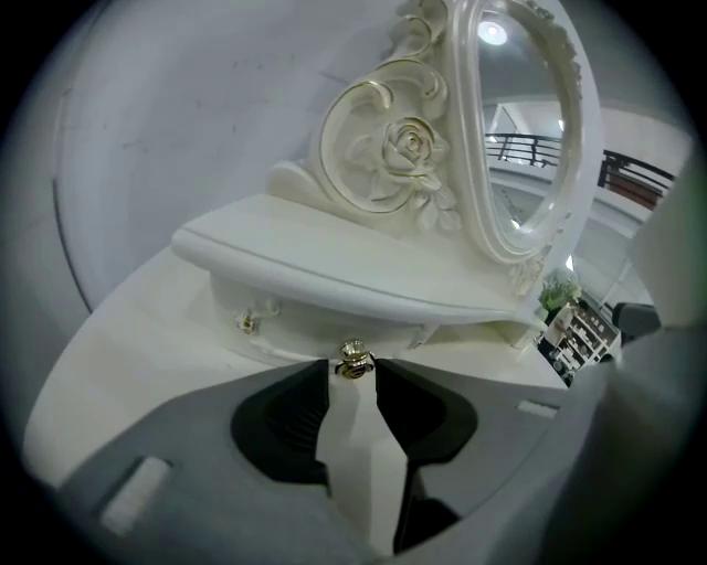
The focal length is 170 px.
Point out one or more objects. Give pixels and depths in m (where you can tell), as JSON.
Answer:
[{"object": "curved shelf", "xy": [333, 266], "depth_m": 0.072}, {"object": "gold drawer knob", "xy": [351, 359]}]

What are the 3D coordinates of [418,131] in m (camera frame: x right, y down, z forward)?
(0.067, -0.151, 0.129)

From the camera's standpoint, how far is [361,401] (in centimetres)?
12.3

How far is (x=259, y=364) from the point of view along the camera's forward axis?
0.363 feet

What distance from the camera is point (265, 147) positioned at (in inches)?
6.24

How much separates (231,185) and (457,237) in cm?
33.4

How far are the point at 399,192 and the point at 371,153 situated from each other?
53 millimetres

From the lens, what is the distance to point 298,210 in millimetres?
142

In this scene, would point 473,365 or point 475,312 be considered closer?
point 475,312

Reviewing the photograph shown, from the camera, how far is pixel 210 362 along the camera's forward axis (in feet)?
0.30

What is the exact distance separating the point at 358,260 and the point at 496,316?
0.17 meters

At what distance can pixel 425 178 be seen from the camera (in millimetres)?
171

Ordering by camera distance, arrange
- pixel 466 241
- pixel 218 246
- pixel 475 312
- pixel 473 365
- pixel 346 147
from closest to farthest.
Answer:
pixel 218 246 → pixel 475 312 → pixel 346 147 → pixel 473 365 → pixel 466 241

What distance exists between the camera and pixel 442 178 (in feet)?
0.59

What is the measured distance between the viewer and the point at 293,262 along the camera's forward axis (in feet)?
0.20

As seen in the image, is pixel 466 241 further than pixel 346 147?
Yes

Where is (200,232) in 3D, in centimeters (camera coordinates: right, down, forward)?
(-6.2, -2.0, 5.3)

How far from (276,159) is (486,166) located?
0.27 meters
